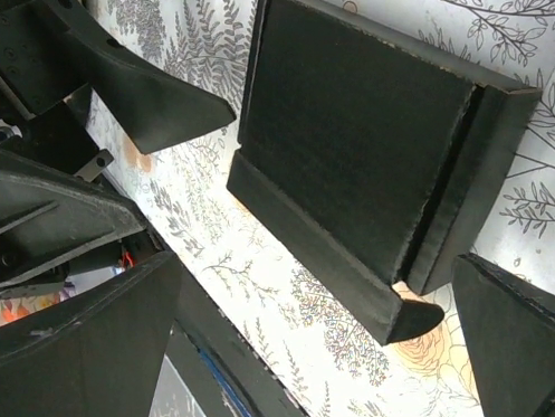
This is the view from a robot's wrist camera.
Moving forward 0.06 m along where it's aimed, does the hand stay short of the box near [381, 126]? Answer yes or no.
=> No.
Is the box near [381, 126] left or right of the gripper, and by how much?
=> Right: 0.023 m.
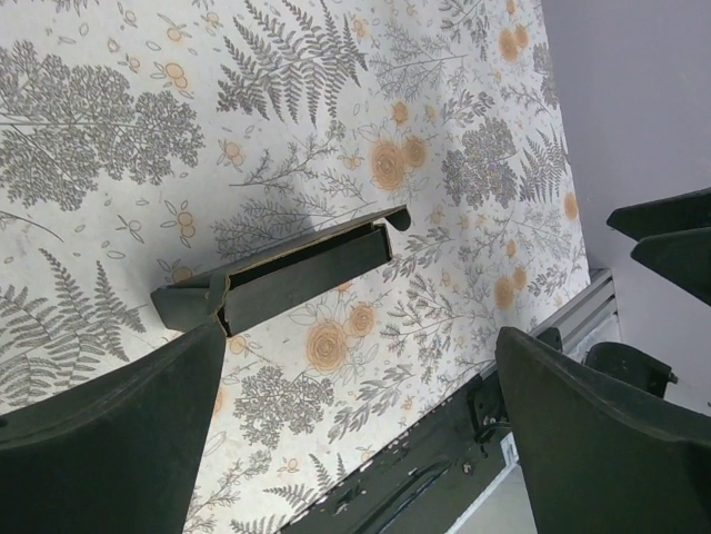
Moving forward 0.028 m along where it's aimed, does the hand stay short of the box near [240, 294]? Answer yes or no.
=> Yes.
Is the box near [240, 294] left or right of the gripper, and by how much?
=> Left: 0.064 m.
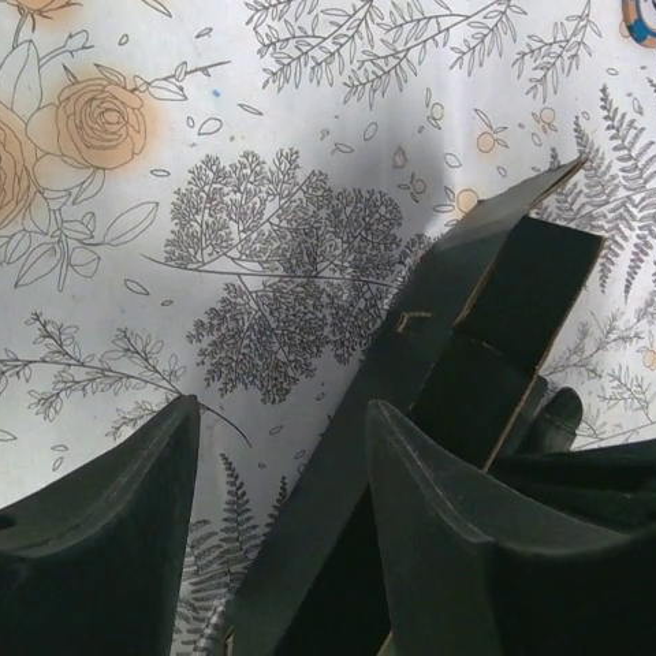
Moving forward 0.44 m along where it's aimed, does the hand stay short of the blue poker chip near [655, 26]? Answer yes or no.
=> No.
Is the blue poker chip near [655, 26] left or right of the gripper, and by how much?
=> Right: 0.161 m.
